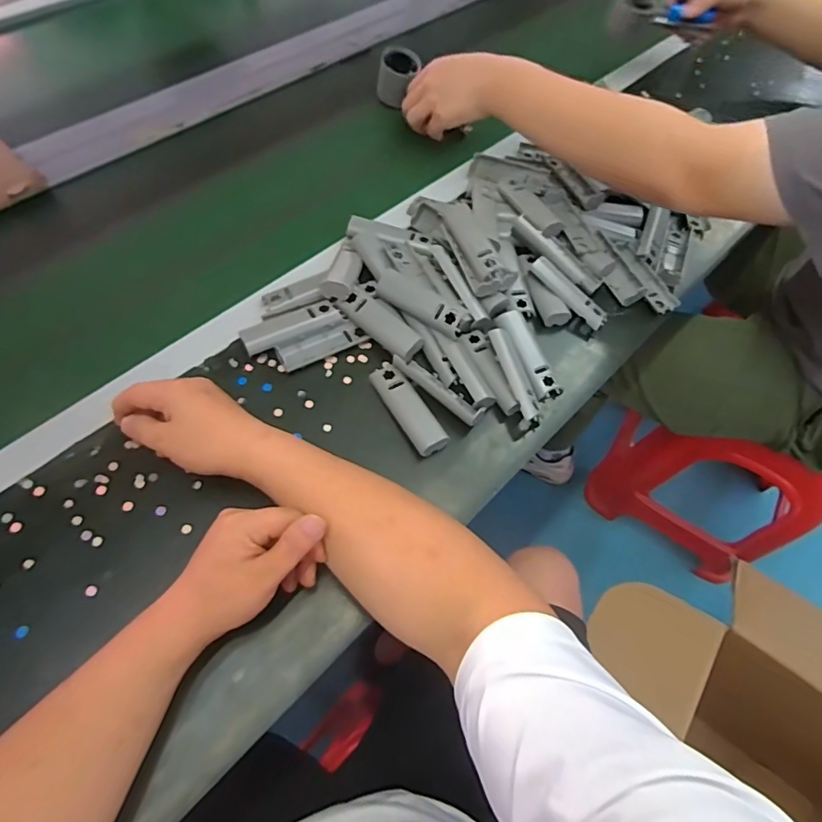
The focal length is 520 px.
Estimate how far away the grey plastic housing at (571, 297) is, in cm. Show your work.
Endpoints: (526, 255), (603, 325)
True span ~ 12.1 cm
Apparent span = sqrt((603 - 526)**2 + (325 - 255)**2) = 104 px
Depth = focal length * true span / apparent span = 520 * 12.1 / 104 = 60.5 cm
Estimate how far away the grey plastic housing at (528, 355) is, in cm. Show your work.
Endpoints: (505, 311), (553, 398)
True span ~ 10.7 cm
Apparent span = sqrt((553 - 505)**2 + (398 - 311)**2) = 99 px
Depth = focal length * true span / apparent span = 520 * 10.7 / 99 = 56.2 cm
